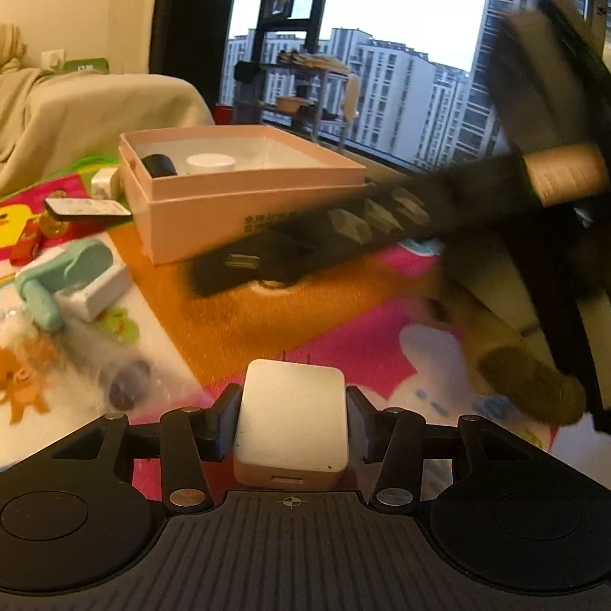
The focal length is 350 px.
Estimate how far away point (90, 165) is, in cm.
41.5
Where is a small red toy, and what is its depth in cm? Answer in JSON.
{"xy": [27, 245], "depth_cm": 23.2}
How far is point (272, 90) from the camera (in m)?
2.52
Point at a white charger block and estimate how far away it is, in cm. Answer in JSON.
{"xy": [292, 419], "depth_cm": 11.6}
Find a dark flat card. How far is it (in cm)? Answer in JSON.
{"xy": [85, 209], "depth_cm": 26.1}
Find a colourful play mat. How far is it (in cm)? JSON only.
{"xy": [243, 310], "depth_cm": 22.6}
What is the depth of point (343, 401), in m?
0.12
